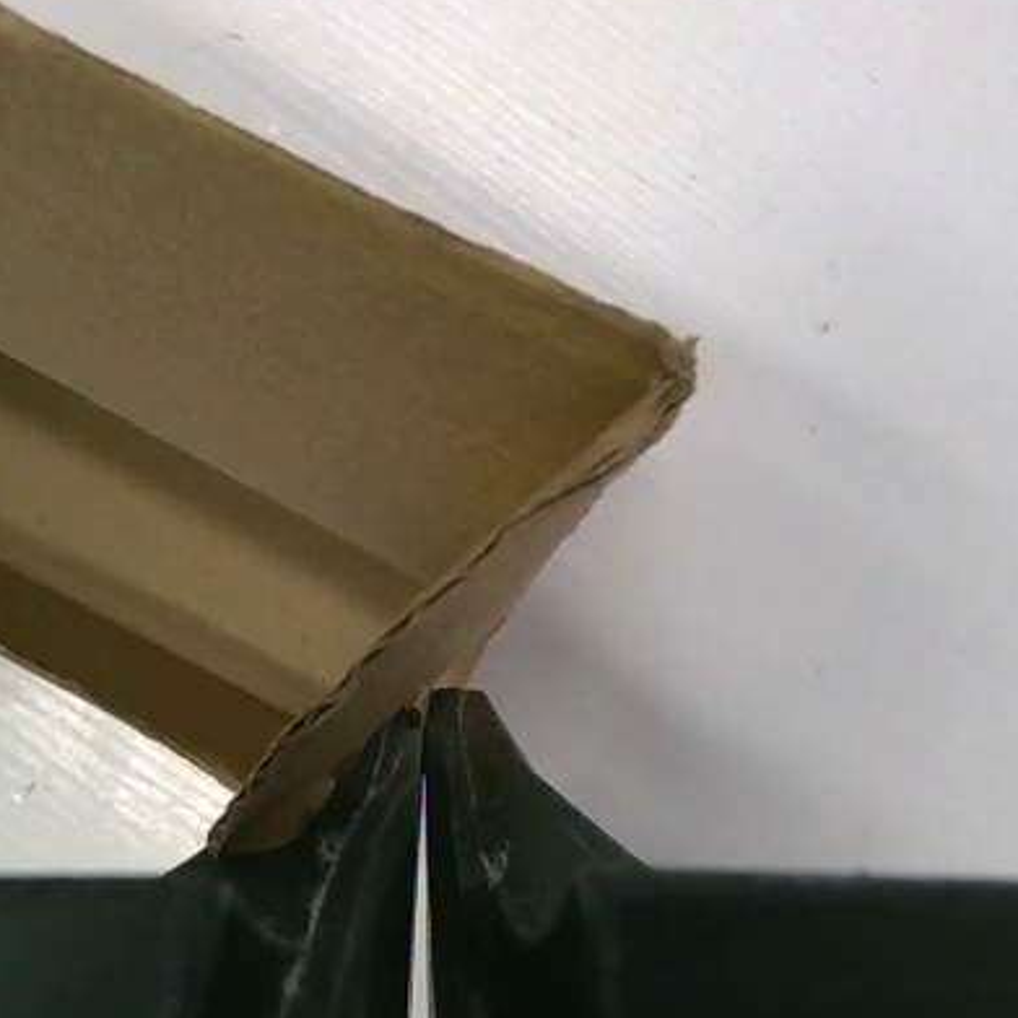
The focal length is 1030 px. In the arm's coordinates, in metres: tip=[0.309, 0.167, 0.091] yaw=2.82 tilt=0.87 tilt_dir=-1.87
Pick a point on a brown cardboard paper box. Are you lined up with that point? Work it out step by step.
Brown cardboard paper box: pixel (266, 546)
Spot straight below the gripper: (443, 672)
Offset right in the image: about -0.038 m
Offset up in the image: about 0.028 m
Image right, in the arm's axes = (cos(yaw), sin(yaw)) = (cos(2.82), sin(2.82)) = (-0.949, 0.316)
Image up, in the arm's axes = (-sin(yaw), cos(yaw)) = (-0.316, -0.949)
Move = offset right * image right + offset up * image up = -0.038 * (-0.949, 0.316) + 0.028 * (-0.316, -0.949) = (0.027, -0.039) m
New position = tip + move = (0.309, 0.167) + (0.027, -0.039) = (0.336, 0.128) m
Distance to move = sqrt(0.027^2 + (-0.039)^2) = 0.047 m
Lined up (within 0.02 m)? 0.047 >= 0.02, so no
